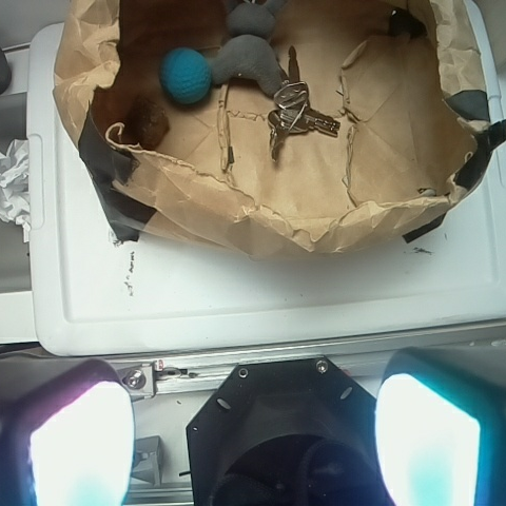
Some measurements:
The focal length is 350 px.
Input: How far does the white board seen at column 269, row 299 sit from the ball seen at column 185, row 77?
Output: 18.2 centimeters.
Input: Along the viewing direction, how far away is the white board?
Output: 27.9 centimeters.
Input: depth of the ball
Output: 25.5 centimeters.
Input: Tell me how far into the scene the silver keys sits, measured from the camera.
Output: 28.4 centimeters.
